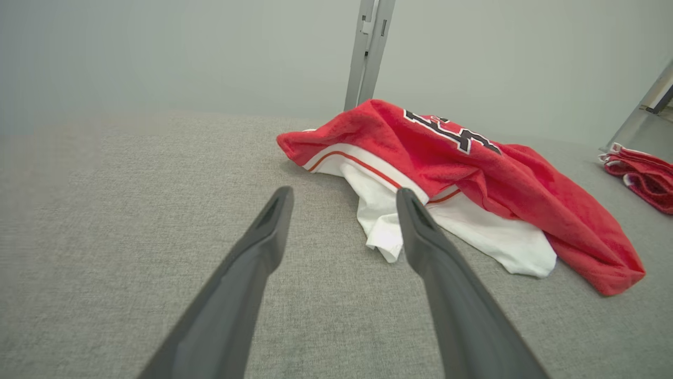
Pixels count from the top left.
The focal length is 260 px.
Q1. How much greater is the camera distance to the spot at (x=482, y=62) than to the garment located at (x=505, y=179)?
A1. 46.7 centimetres

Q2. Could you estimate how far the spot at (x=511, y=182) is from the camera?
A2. 22.1 centimetres

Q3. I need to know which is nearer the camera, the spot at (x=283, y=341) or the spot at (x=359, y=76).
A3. the spot at (x=283, y=341)

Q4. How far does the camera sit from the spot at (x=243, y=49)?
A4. 60.1 centimetres

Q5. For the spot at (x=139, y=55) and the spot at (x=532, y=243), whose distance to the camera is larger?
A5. the spot at (x=139, y=55)

